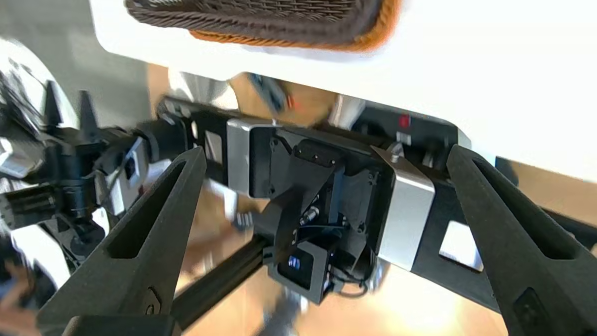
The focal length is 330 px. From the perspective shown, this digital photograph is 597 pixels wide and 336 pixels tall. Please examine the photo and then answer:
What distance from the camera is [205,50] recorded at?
1.675 ft

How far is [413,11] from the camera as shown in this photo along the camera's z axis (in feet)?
1.26

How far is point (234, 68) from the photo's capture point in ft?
1.66

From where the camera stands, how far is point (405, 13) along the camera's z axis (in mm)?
388
